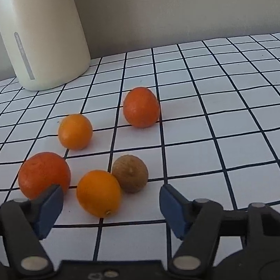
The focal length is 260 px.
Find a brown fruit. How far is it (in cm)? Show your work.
Pixel: (130, 173)
Edge pixels: (120, 156), (141, 189)
Apparent size = √((141 - 120)² + (189 - 156)²) = 39 px
Physical size ≈ 2.9 cm
Distance = focal length · physical size / apparent size = 260 · 2.9 / 39 = 19.3 cm
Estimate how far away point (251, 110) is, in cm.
23.3
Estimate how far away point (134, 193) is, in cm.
18.9
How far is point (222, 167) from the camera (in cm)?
18.5
